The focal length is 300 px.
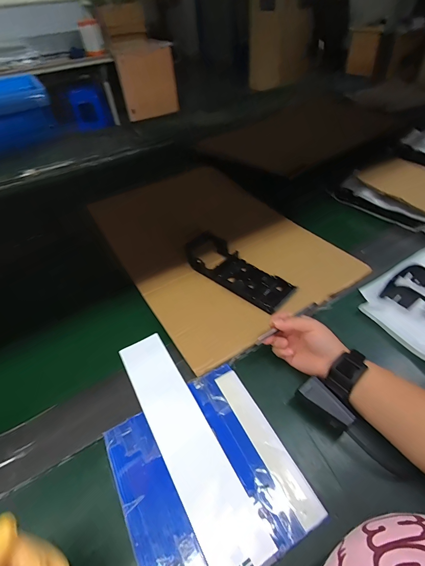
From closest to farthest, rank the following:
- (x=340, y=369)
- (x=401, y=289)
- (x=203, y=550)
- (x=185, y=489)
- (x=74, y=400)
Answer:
(x=203, y=550) < (x=185, y=489) < (x=340, y=369) < (x=74, y=400) < (x=401, y=289)

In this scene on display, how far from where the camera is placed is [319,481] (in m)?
0.345

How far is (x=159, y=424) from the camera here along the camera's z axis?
0.388 metres

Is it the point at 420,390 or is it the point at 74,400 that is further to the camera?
the point at 74,400

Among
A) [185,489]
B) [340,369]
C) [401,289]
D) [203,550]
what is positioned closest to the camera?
[203,550]

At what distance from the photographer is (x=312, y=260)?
0.679 metres

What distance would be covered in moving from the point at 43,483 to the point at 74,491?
0.043 metres

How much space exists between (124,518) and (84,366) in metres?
0.238

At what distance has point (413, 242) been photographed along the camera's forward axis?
655 mm

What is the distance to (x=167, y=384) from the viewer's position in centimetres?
42.8

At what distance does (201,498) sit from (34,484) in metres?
0.202

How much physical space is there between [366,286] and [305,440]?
311 millimetres

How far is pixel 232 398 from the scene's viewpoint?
40.9 cm

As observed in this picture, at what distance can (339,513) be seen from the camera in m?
0.325

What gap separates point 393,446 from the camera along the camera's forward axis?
1.168ft

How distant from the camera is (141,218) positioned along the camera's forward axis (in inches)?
26.58

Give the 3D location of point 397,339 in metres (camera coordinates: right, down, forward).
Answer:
(0.289, 0.088, 0.463)

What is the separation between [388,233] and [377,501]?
0.566 m

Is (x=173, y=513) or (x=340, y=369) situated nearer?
(x=173, y=513)

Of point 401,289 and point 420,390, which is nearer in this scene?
point 420,390

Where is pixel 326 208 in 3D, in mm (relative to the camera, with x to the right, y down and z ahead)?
(308, -203, 806)

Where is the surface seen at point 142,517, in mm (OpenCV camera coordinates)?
(-76, 256, 324)

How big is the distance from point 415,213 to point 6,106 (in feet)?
5.888
